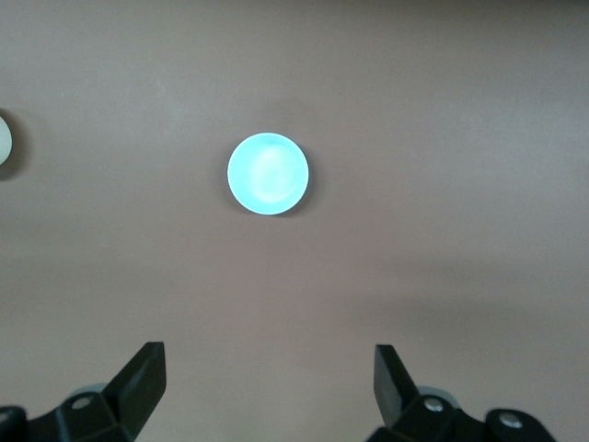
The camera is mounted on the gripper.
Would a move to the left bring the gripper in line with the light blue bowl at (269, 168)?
Yes
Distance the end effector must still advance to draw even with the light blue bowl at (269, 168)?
Roughly 41.3cm.
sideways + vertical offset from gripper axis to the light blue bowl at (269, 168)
2.9cm left, 9.8cm up.
